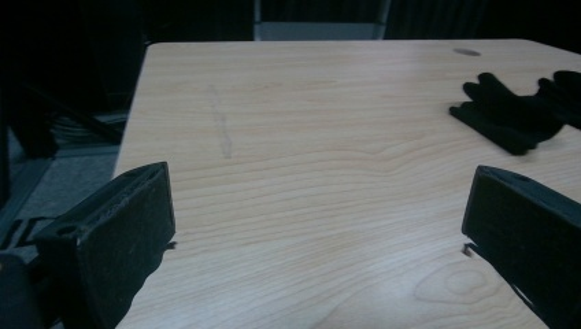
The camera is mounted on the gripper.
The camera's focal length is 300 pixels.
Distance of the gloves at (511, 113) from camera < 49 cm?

yes

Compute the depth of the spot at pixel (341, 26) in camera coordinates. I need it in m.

1.437 m

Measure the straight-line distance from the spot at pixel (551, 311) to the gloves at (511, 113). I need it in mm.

277 mm

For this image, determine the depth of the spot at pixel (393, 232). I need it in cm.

18.2 cm

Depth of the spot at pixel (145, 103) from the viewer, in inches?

11.8 in

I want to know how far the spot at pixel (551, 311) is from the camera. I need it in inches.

2.5 in

